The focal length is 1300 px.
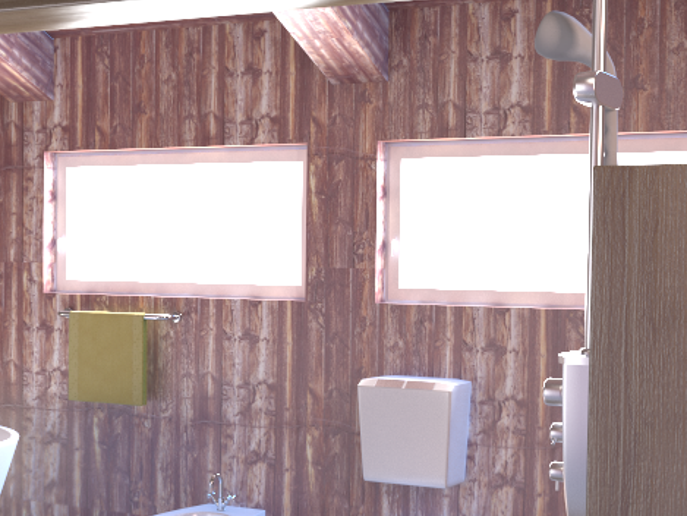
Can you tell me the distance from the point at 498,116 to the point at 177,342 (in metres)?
1.57

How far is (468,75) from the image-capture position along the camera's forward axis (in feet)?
14.8

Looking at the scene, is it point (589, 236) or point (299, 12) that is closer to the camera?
point (589, 236)

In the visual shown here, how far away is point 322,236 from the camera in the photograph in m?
4.78

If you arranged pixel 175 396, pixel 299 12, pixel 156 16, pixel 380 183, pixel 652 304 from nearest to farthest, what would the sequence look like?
pixel 652 304 → pixel 156 16 → pixel 299 12 → pixel 380 183 → pixel 175 396

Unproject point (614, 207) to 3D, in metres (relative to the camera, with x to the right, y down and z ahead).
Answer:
(0.44, -0.08, 2.12)

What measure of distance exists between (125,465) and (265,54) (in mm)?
1723

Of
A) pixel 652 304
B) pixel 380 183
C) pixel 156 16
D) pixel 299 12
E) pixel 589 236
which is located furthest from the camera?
pixel 380 183

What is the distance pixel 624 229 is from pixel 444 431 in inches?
91.5

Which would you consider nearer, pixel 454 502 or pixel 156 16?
pixel 156 16

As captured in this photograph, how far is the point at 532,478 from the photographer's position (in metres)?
4.38

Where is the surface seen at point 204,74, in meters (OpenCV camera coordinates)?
(-0.53, -0.70, 5.04)

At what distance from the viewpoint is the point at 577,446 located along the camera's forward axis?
2219 mm

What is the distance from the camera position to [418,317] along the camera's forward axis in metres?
4.60

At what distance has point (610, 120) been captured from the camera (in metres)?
2.32

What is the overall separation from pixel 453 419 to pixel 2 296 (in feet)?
7.17

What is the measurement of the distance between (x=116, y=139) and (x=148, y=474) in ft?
4.39

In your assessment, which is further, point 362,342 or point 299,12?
point 362,342

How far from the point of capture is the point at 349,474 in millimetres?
4723

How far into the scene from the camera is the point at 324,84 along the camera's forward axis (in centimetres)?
479

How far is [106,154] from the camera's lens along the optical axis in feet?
17.6

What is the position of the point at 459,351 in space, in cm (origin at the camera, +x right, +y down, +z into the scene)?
(40, 33, 452)

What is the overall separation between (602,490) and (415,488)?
2.51m
